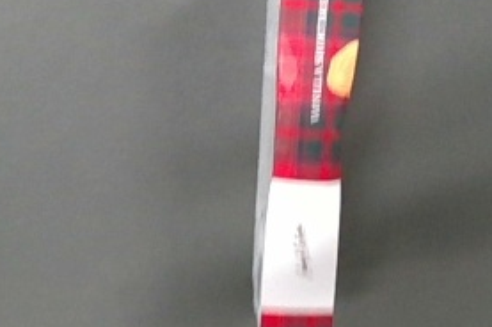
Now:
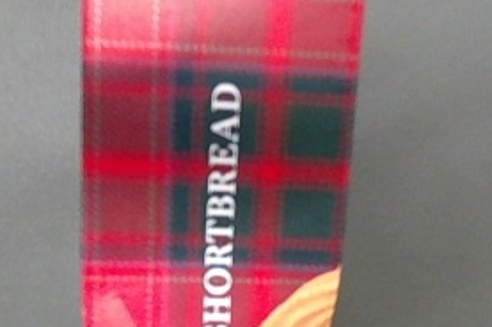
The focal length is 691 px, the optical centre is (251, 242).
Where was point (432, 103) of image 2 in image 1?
out of view
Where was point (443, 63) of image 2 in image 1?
out of view
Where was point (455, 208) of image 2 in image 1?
out of view
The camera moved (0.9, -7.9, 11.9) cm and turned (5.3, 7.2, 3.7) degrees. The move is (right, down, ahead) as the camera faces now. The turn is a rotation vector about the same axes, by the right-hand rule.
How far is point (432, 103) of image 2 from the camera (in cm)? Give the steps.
Same point in image 1: out of view, so can't triangulate
Depth by eye ~ 32.4 cm
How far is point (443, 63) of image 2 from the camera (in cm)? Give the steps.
Same point in image 1: out of view, so can't triangulate
Depth by eye ~ 32.1 cm
